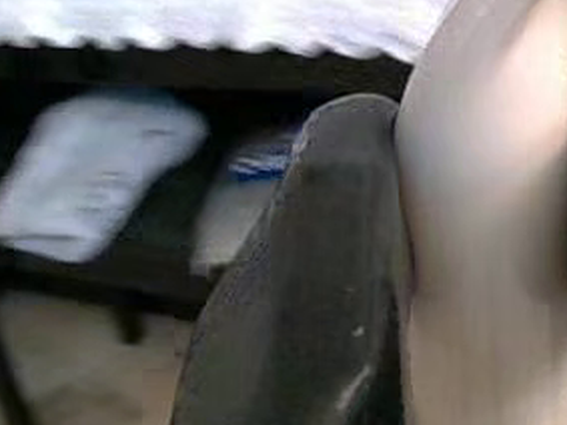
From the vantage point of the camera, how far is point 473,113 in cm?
7.5

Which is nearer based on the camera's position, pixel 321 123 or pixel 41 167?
pixel 321 123

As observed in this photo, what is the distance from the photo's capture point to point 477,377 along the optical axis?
92mm

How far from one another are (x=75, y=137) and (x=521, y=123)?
3.037 ft

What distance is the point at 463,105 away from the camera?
0.075 metres

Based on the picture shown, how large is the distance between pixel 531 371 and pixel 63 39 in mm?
864

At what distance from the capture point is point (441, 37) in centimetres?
8.0

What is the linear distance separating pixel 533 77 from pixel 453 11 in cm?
1.1

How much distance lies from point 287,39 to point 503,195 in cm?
69.2

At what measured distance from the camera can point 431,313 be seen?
0.287 ft

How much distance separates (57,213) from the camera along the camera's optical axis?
907 mm

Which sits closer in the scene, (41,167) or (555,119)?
(555,119)

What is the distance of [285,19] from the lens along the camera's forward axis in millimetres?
746

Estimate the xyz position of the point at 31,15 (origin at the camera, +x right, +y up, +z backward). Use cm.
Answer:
(-26.7, 21.3, -89.9)

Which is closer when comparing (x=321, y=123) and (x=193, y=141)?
(x=321, y=123)

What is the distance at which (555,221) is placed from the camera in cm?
8.4

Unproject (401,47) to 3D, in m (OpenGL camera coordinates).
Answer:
(0.104, 0.145, -0.698)

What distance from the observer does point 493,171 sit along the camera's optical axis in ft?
0.256

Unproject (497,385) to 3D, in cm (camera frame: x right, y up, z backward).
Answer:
(2.5, -2.0, -9.3)

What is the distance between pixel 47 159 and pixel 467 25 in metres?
0.925
